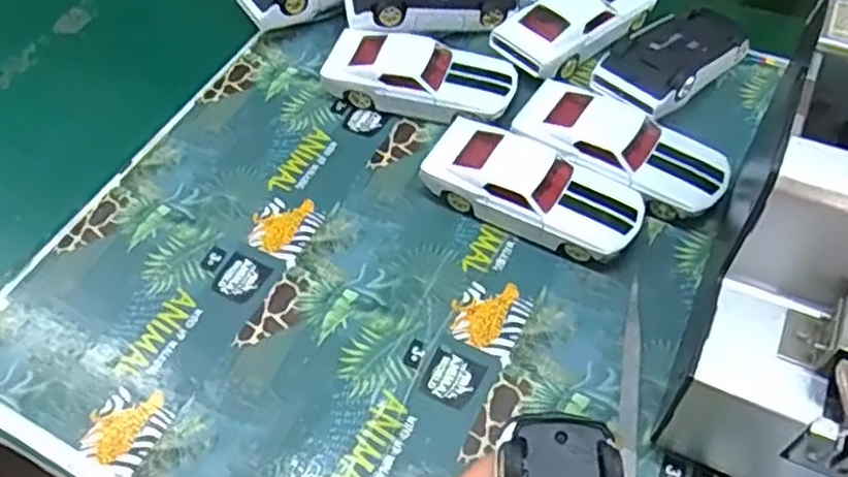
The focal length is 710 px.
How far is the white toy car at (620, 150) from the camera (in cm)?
43.5
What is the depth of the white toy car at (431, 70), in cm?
48.0
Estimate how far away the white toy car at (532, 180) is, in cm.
42.1
